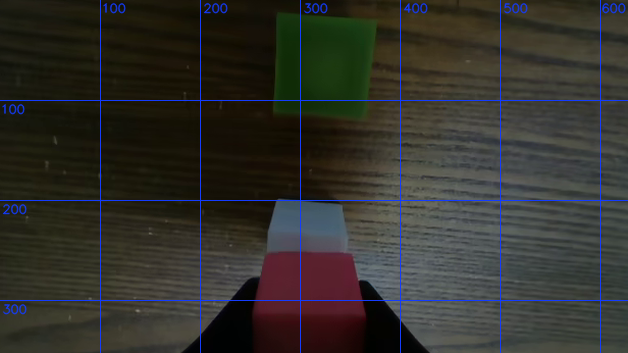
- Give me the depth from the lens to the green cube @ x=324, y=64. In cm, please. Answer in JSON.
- {"result_cm": 8.9}
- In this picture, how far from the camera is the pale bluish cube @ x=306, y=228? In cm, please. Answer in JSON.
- {"result_cm": 10.8}
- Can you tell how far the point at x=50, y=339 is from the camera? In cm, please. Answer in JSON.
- {"result_cm": 15.0}
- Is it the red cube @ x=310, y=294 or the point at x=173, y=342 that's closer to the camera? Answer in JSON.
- {"result": "red cube @ x=310, y=294"}
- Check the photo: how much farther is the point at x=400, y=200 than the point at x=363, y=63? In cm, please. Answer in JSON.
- {"result_cm": 4.1}
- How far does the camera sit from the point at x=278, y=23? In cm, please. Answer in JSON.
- {"result_cm": 8.6}
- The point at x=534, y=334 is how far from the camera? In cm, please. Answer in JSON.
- {"result_cm": 15.1}
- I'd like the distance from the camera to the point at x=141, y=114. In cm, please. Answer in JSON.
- {"result_cm": 11.8}
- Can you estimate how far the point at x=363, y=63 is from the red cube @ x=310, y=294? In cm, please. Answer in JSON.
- {"result_cm": 6.1}
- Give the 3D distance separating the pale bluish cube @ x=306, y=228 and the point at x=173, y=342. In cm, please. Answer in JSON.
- {"result_cm": 9.7}
